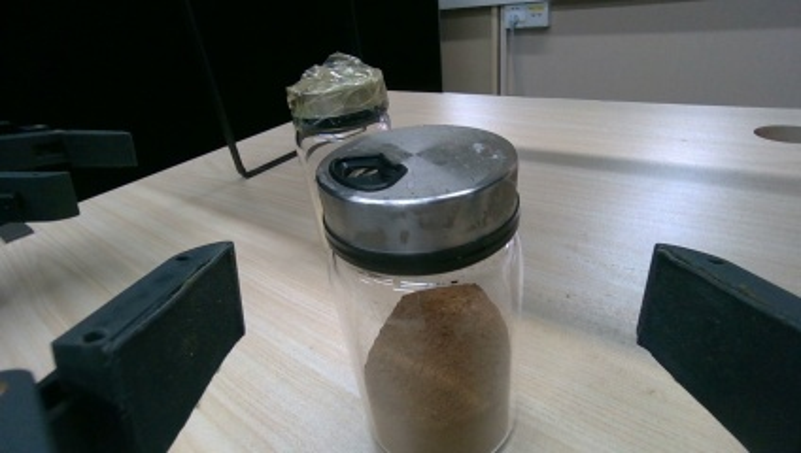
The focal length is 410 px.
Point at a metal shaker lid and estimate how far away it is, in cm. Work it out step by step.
Pixel: (418, 184)
Edges: (323, 208), (515, 192)
Span in the image = √((515 − 323)² + (208 − 192)²) = 193 px
Physical span ≈ 4.8 cm
Depth = focal length × physical span / span in the image = 410 × 4.8 / 193 = 10.2 cm
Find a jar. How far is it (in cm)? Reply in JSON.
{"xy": [337, 99], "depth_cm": 21.5}
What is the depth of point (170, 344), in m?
0.07
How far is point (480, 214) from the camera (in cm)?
9.6
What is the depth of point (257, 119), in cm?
108.7
